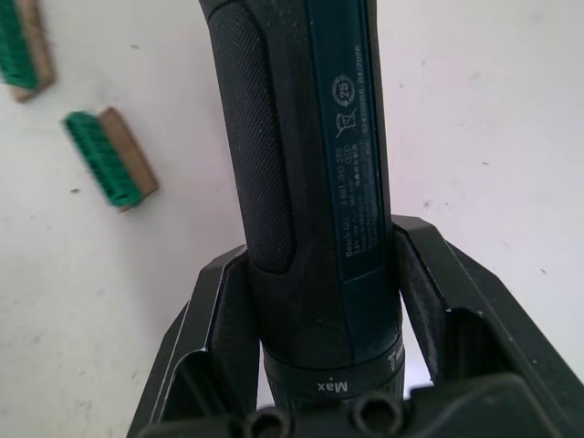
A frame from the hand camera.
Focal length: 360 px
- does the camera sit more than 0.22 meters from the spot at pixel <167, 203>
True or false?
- False
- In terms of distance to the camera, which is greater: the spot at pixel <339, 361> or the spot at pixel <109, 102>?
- Of the spot at pixel <339, 361> and the spot at pixel <109, 102>, the camera is farther from the spot at pixel <109, 102>.
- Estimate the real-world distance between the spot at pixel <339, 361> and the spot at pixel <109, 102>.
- The Euclidean distance from the spot at pixel <339, 361> to the spot at pixel <109, 102> measures 0.140 meters.
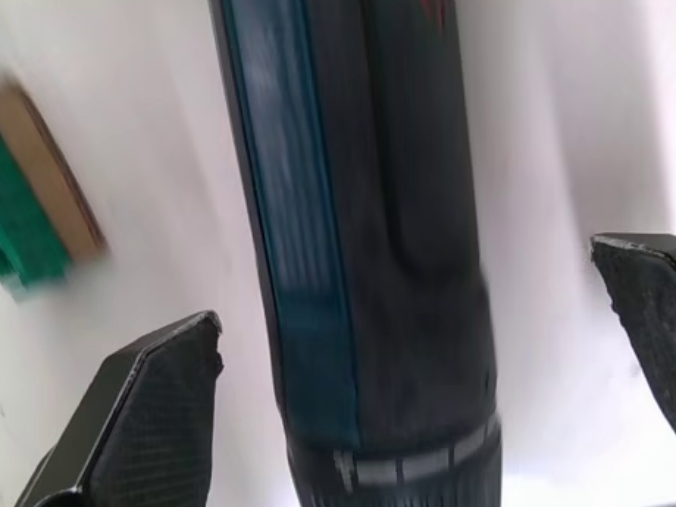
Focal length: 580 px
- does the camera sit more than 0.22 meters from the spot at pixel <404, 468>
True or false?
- False
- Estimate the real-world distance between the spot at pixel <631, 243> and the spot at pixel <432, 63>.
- The Euclidean distance from the spot at pixel <631, 243> to the spot at pixel <432, 63> measures 0.042 meters.
